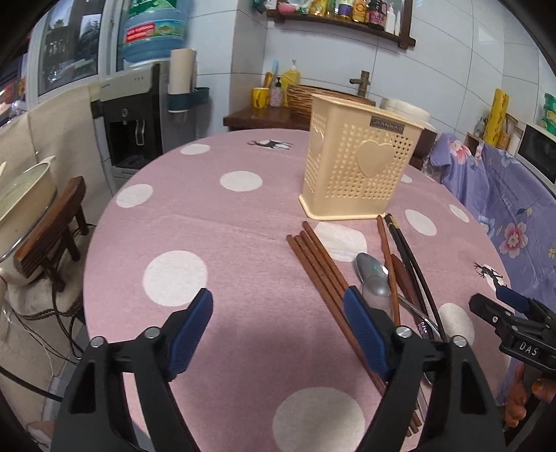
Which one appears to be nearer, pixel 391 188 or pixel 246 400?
pixel 246 400

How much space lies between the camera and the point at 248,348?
0.150 m

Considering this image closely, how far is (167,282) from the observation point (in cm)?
18.5

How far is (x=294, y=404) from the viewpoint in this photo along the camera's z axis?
0.118m

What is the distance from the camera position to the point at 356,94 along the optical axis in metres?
0.903

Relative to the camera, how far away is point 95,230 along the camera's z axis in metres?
0.219

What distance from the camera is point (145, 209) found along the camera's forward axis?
263 millimetres

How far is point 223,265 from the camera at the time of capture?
210mm

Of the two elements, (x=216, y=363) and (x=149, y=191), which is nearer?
(x=216, y=363)

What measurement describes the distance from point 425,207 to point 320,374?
15.07 inches

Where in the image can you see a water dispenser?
(136, 122)

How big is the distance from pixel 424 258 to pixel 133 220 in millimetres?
405

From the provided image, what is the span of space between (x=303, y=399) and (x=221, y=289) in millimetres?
121

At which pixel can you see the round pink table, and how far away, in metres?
(215, 236), 0.238 metres

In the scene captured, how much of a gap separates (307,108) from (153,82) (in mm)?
554

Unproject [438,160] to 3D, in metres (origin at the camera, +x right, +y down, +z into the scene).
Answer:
(0.595, -0.270, 0.597)

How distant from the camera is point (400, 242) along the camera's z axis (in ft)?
0.846

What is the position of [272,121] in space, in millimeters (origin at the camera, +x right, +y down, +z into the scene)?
(-21, -406, 700)

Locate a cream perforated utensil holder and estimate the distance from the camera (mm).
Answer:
(358, 174), 243 mm

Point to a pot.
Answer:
(26, 211)

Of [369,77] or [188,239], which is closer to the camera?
[188,239]
